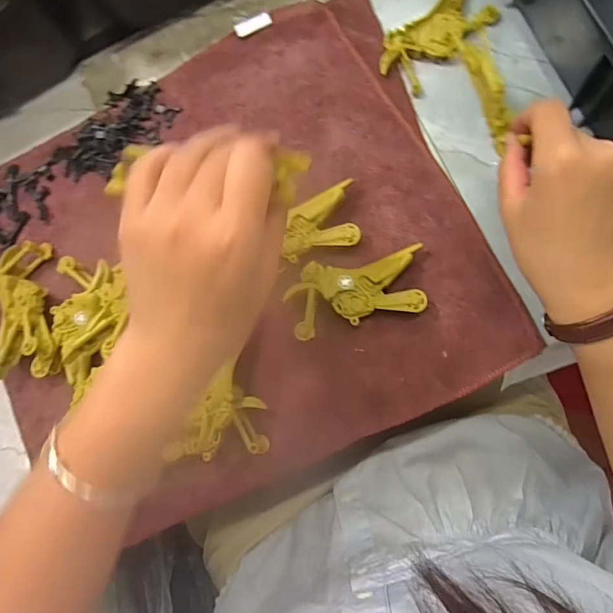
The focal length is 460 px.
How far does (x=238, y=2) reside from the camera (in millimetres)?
404

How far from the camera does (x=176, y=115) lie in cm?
39.4

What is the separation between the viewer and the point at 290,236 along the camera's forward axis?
0.347 meters

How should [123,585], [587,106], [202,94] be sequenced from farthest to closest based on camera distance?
1. [123,585]
2. [202,94]
3. [587,106]

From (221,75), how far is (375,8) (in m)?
0.139

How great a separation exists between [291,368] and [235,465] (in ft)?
0.273

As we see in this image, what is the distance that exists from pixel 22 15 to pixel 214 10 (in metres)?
0.152

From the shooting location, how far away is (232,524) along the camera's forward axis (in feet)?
1.690

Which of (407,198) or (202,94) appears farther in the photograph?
(202,94)

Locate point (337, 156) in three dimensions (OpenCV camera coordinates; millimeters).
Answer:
(26, -118, 362)

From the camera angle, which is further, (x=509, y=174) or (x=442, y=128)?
(x=442, y=128)

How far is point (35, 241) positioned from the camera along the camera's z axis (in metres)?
0.402

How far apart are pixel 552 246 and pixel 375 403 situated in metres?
0.163

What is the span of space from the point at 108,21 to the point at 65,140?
11.6 centimetres

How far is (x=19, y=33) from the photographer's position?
1.298 feet

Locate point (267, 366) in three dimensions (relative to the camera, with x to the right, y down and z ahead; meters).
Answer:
(-0.028, 0.046, 0.352)

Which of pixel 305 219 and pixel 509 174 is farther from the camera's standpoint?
pixel 305 219

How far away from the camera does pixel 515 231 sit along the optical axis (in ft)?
0.848

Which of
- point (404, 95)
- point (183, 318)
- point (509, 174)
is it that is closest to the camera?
point (183, 318)

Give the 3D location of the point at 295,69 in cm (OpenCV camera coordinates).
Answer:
(-0.7, -19.4, 38.1)

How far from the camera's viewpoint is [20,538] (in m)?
0.242

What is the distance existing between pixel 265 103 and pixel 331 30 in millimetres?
78

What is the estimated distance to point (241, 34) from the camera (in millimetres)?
389
